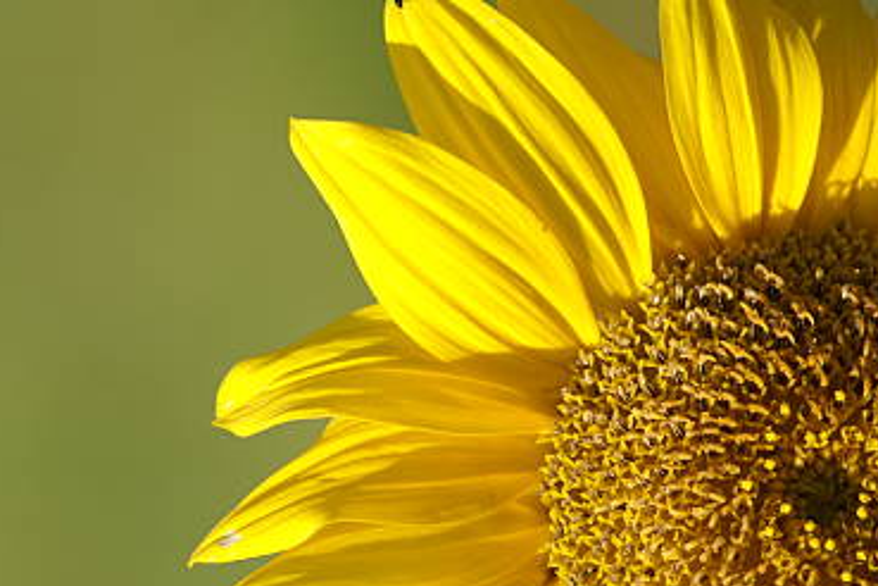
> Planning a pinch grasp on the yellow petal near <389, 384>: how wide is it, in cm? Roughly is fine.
Around 2 centimetres
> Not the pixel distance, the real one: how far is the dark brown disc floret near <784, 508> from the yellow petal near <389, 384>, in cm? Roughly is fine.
Around 6 centimetres
